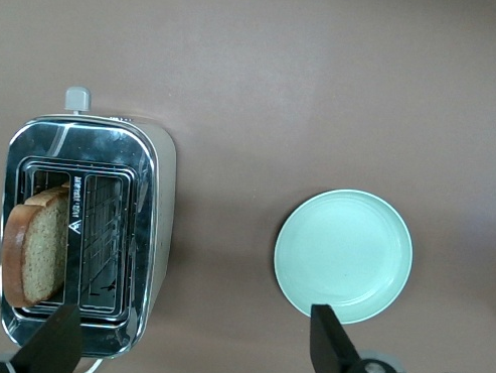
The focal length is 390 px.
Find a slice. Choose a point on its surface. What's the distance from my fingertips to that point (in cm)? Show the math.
Where the fingertips would meet: pixel (197, 312), depth ~ 16.4 cm
Slice: pixel (33, 245), depth ~ 35.6 cm
Forward = object depth - fingertip depth = 35.6 - 16.4 = 19.2 cm
Right of the fingertips ~ -16.2 cm
Down from the fingertips ~ 1.2 cm
Total distance = sqrt(forward**2 + right**2 + down**2) = sqrt(19.2**2 + (-16.2)**2 + 1.2**2) = 25.1 cm
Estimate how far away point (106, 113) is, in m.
0.555
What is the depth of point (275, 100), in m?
0.554
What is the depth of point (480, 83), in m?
0.552
